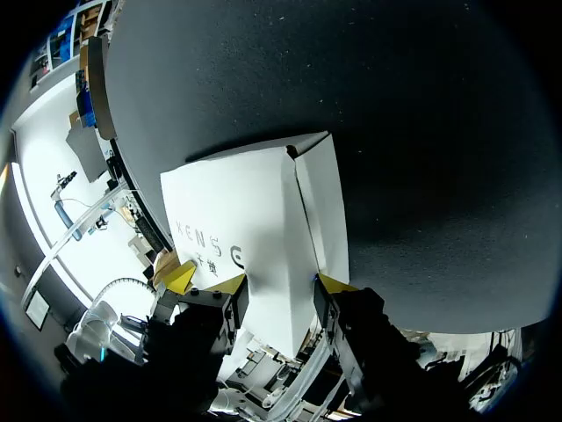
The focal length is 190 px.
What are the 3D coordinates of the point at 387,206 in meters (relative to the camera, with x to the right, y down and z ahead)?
(0.065, -0.003, 0.101)

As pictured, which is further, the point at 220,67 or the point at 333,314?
the point at 220,67

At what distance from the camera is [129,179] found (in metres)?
0.926

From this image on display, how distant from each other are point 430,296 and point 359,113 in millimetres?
161

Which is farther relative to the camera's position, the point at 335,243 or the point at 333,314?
the point at 335,243

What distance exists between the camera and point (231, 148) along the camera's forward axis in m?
0.149

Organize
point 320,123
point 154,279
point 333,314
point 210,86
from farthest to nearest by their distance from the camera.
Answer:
point 154,279, point 210,86, point 320,123, point 333,314

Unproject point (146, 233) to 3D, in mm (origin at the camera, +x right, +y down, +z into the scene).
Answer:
(-1042, 167, 1123)

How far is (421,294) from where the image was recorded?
0.118 metres

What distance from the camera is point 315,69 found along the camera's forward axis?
0.255 ft

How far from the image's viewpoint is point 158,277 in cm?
174.5

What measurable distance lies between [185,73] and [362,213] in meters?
0.199

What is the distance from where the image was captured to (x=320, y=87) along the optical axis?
8.3 cm

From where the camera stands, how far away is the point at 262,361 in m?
4.201

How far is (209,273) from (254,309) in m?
0.059

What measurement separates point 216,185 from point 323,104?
0.257 ft

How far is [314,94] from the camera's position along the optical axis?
0.088 metres

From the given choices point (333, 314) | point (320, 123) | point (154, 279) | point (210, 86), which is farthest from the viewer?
point (154, 279)

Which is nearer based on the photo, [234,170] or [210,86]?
[234,170]

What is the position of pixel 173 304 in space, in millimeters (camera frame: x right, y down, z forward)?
(-118, 100, 155)

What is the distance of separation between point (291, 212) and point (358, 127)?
58 mm

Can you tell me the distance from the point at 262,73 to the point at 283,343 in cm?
18.2

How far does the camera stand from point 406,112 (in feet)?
0.217
